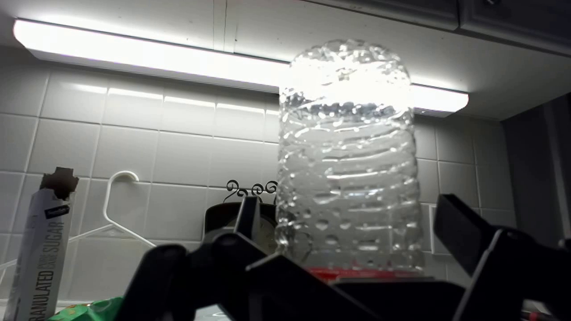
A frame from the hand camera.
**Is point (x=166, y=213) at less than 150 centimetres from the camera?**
yes

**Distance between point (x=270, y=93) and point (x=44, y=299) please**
Best guess: 589 millimetres.

